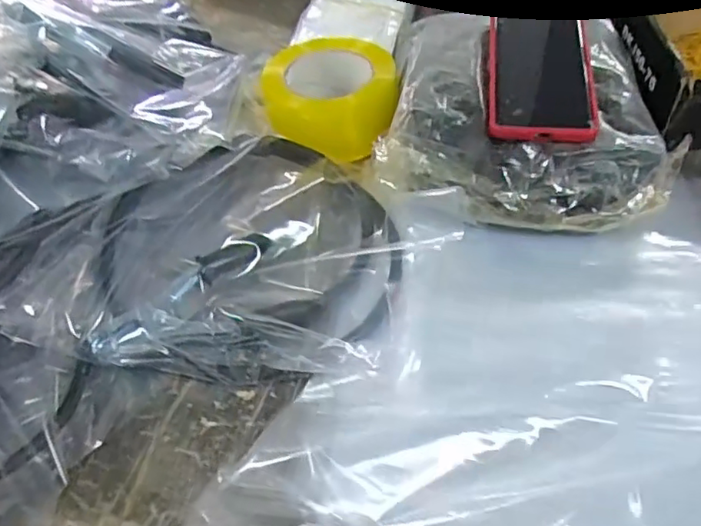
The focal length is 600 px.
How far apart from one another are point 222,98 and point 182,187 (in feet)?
0.27

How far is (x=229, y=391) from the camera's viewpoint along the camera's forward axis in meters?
0.39

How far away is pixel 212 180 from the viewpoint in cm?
47.2

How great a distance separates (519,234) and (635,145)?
0.10 meters

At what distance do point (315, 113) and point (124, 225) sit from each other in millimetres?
182

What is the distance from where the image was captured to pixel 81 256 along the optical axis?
0.41 m

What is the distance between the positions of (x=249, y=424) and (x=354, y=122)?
0.27 metres

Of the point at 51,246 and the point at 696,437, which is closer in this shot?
the point at 696,437

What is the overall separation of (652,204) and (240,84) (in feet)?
1.10

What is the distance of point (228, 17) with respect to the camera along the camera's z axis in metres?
0.69

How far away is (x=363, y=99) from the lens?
0.51 m

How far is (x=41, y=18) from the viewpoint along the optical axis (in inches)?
17.94

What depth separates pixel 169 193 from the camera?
460 millimetres

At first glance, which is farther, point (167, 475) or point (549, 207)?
point (549, 207)

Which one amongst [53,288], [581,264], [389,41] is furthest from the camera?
[389,41]

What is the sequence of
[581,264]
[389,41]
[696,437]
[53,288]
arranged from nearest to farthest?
[696,437] → [53,288] → [581,264] → [389,41]

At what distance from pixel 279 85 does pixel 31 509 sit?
35.5 centimetres

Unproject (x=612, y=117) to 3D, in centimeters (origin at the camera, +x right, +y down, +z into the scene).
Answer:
(20.0, -11.1, 45.6)

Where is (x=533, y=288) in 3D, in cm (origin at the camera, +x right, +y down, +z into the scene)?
(13.1, 1.8, 42.8)

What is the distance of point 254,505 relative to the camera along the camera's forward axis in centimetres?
29.6

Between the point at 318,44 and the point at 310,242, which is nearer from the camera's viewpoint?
the point at 310,242

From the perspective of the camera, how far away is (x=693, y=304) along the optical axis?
39.9 centimetres

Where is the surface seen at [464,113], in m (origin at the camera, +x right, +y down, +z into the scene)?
(0.086, -0.113, 0.452)
